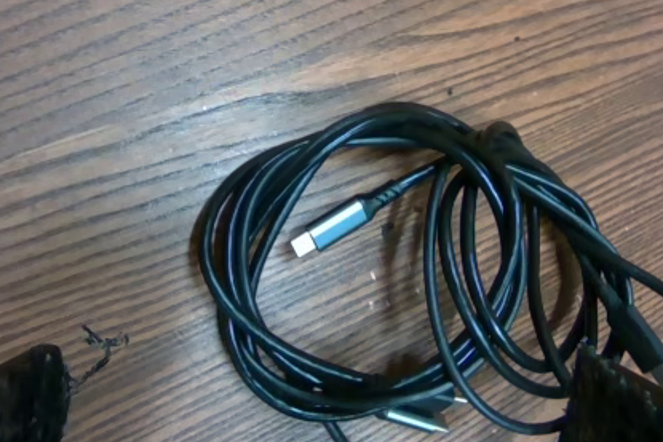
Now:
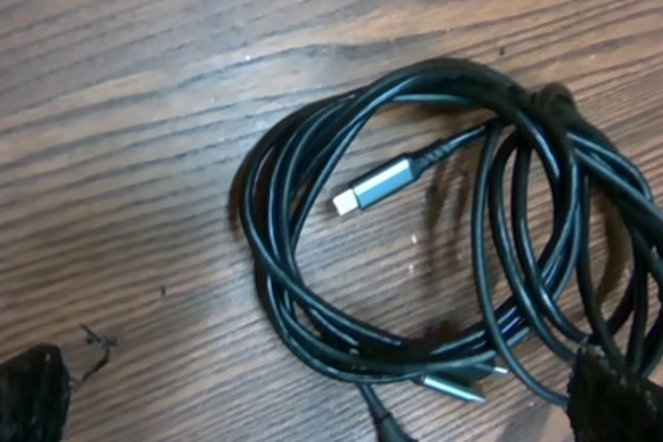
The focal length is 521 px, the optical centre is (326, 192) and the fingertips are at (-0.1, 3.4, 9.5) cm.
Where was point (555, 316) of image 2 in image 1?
[507, 347]
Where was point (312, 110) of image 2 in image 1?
[268, 157]
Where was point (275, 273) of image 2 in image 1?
[236, 318]
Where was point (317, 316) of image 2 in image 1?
[279, 357]
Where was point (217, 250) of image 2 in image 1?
[179, 296]
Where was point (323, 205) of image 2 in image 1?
[283, 246]
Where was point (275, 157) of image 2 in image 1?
[233, 204]
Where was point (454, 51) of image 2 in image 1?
[404, 93]
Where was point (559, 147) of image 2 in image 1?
[503, 184]
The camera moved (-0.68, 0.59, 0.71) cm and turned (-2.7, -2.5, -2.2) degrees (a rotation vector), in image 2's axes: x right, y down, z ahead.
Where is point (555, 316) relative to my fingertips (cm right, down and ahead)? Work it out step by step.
In image 1: (507, 347)
Lens distortion: small
With the camera's turn undone = (507, 347) rotated by (2.7, 2.5, 2.2) degrees = (525, 330)
Shift in x = 525 - 555 = -30 px
Pixels from centre = 525 - 326 = 199 px
Depth = (focal length * move right - pixels from centre * move ahead) / shift = (521 * (-0.68) - 199 * 0.71) / (-30) = (-354.28 - 141.29) / (-30) = -495.57 / (-30) = 16.5 cm
Right of the camera = (x - centre x) * depth / focal length = (555 - 326) * 16.5 / 521 = 7.3 cm
Down from the camera = (y - centre y) * depth / focal length = (316 - 192) * 16.5 / 521 = 3.9 cm
Offset = (right, down, depth) - fingertips = (7.3, 3.9, 16.5) - (-0.1, 3.4, 9.5) = (7.4, 0.5, 7.0) cm
Between the fingers? no
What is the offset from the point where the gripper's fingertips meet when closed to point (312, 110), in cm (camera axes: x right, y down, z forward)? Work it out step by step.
In image 1: (268, 157)
Lens distortion: small
With the camera's turn undone = (268, 157) rotated by (2.7, 2.5, 2.2) degrees = (293, 131)
Shift in y = 131 - 110 = 21 px
Pixels from centre = 131 - 192 = -61 px
Depth = (focal length * move down - pixels from centre * move ahead) / shift = (521 * 0.59 - (-61) * 0.71) / 21 = (307.39 - (-43.31)) / 21 = 350.7 / 21 = 16.7 cm
Right of the camera = (x - centre x) * depth / focal length = (312 - 326) * 16.7 / 521 = -0.4 cm
Down from the camera = (y - centre y) * depth / focal length = (110 - 192) * 16.7 / 521 = -2.6 cm
Offset = (right, down, depth) - fingertips = (-0.4, -2.6, 16.7) - (-0.1, 3.4, 9.5) = (-0.3, -6.0, 7.2) cm
Between the fingers? no
